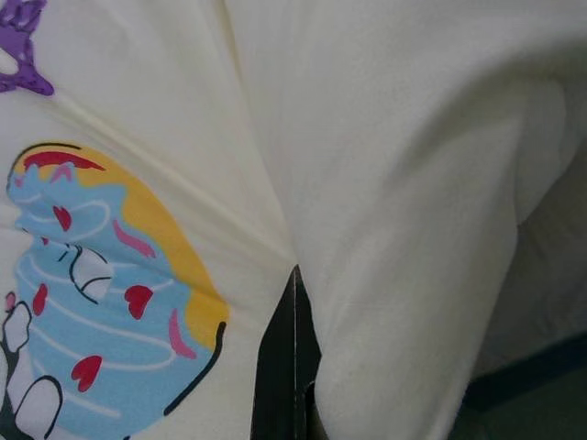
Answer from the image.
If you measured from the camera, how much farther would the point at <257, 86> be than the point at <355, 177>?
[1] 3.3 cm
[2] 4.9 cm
1
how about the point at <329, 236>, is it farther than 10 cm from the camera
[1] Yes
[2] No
2
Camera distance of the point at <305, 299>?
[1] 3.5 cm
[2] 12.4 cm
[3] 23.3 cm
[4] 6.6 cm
4
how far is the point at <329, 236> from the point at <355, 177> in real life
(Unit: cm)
1.1 cm
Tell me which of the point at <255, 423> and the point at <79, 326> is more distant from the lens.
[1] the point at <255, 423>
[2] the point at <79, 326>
2
